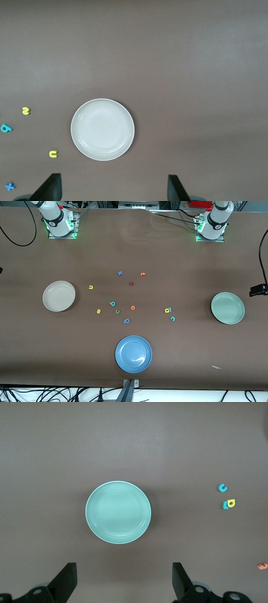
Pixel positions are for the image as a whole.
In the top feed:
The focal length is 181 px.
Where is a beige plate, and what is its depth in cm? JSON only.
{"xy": [102, 130], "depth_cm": 58.2}
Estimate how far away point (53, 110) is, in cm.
58.3
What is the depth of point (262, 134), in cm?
57.3
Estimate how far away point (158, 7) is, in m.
0.528
